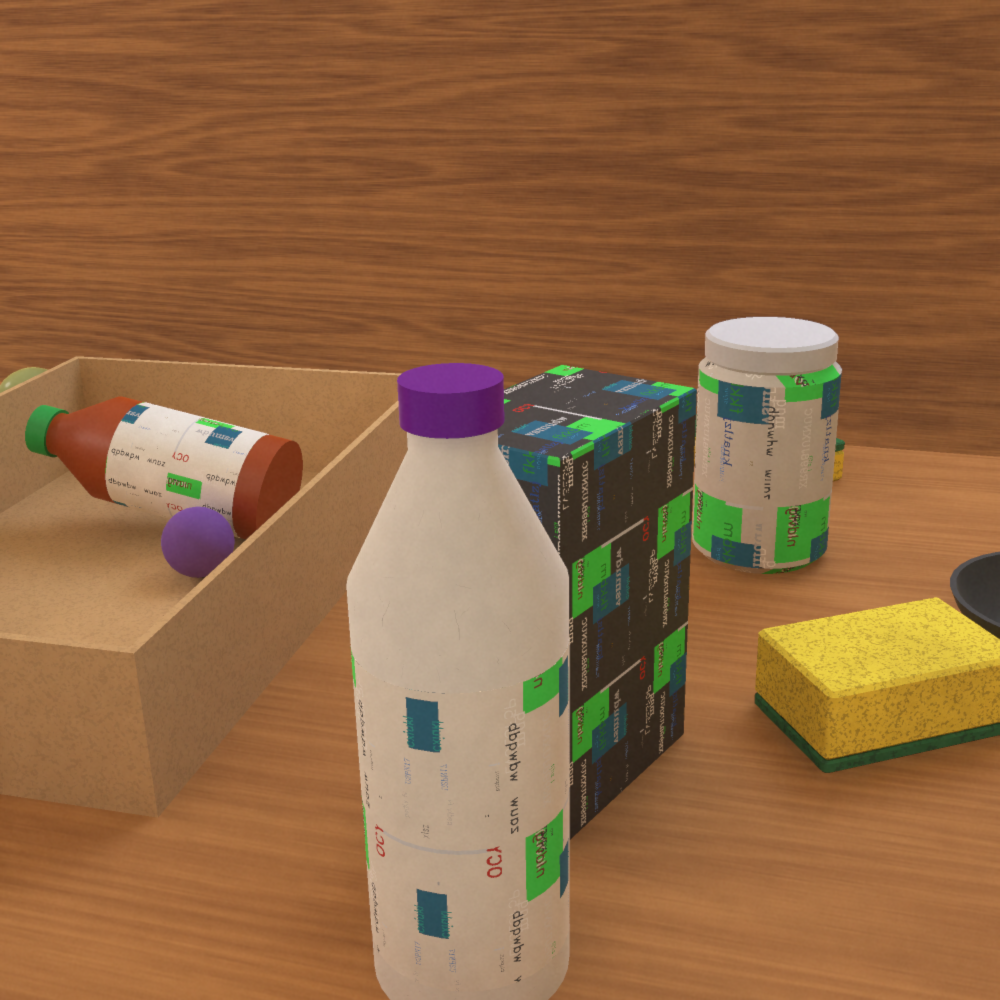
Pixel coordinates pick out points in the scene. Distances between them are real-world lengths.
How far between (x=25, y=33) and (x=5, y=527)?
575 millimetres

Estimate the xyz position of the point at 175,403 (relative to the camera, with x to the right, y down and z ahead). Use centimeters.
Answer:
(-22.4, -6.7, 87.4)

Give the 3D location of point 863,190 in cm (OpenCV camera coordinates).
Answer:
(28.2, -24.0, 98.2)

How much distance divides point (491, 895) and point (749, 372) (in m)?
0.364

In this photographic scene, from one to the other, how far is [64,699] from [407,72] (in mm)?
709

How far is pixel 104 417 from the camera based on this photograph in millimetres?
740

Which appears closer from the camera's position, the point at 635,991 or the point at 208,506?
the point at 635,991

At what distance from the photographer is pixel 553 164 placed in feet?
3.427

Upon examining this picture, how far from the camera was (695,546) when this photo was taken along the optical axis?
2.395ft

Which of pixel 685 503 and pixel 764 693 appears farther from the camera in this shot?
pixel 764 693

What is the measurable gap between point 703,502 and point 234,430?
274 millimetres

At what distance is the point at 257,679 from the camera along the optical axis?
0.593m

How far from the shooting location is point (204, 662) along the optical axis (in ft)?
1.770

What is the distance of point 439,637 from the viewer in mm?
351

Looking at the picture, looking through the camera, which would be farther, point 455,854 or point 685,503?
point 685,503

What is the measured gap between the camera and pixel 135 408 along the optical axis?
74.6cm

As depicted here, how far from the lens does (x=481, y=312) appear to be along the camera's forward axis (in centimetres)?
111.1
